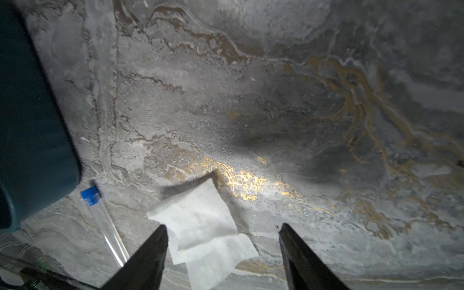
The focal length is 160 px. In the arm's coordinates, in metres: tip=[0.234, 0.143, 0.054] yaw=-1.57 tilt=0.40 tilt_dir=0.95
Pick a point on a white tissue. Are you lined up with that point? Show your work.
White tissue: at (198, 218)
Where the gripper would land: (244, 192)
Error right in the image ≈ -0.041 m
Error up in the image ≈ -0.029 m
Image right, in the arm's axes = (cos(yaw), sin(yaw)) = (cos(-1.57), sin(-1.57)) = (0.001, -1.000)
Image up, in the arm's axes = (-sin(yaw), cos(yaw)) = (1.000, 0.001)
Move = error right × image right + error up × image up = -0.041 × (0.001, -1.000) + (-0.029) × (1.000, 0.001) = (-0.029, 0.041) m
Target = tip + move = (0.234, 0.143) + (-0.029, 0.041) = (0.205, 0.184) m
Length of the move = √((-0.029)² + 0.041²) = 0.050 m
Lined up (within 0.02 m)? 0.050 ≥ 0.02, so no
